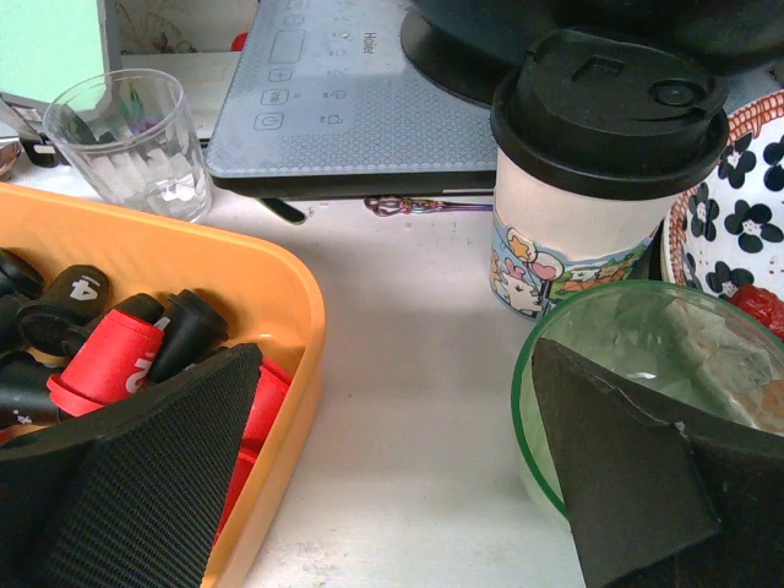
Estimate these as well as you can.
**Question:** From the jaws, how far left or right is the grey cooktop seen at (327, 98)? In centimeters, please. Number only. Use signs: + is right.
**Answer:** -3.8

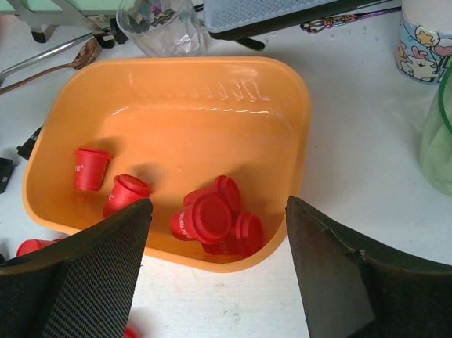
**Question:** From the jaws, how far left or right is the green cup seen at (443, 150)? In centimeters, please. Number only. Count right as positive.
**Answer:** +13.6

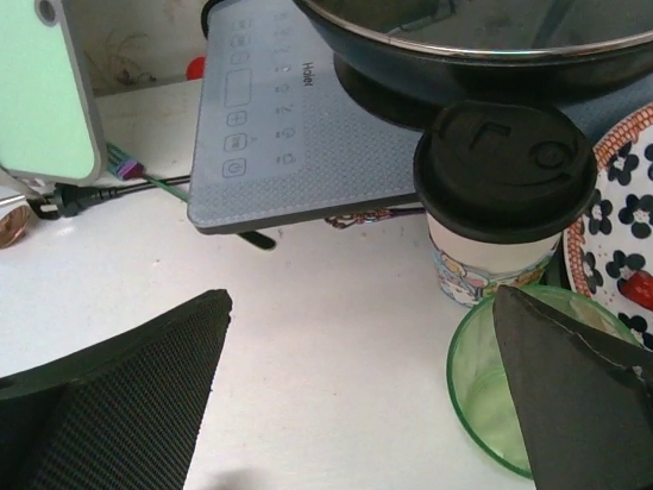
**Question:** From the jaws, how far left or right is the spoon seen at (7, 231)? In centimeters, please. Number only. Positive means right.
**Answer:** -28.9

